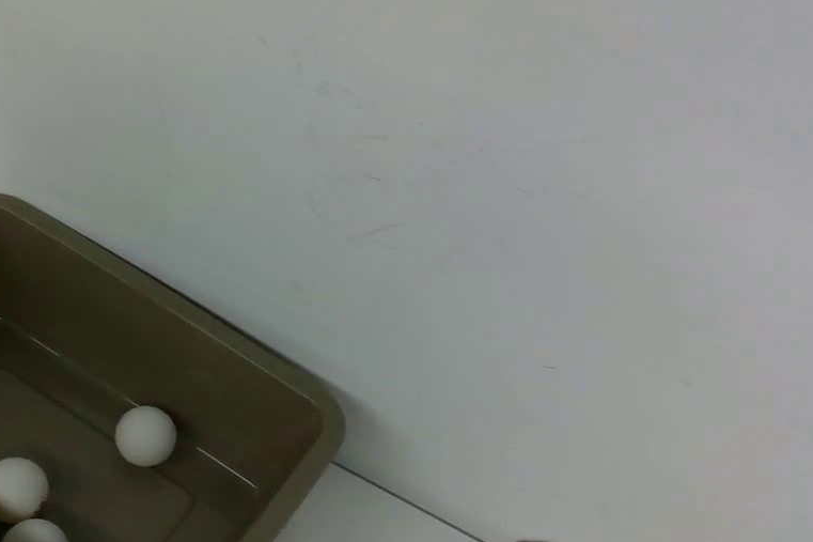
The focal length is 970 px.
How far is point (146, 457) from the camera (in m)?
0.638
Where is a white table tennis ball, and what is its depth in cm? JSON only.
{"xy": [145, 432], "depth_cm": 63.8}
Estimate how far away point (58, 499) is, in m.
0.632
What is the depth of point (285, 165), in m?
0.553
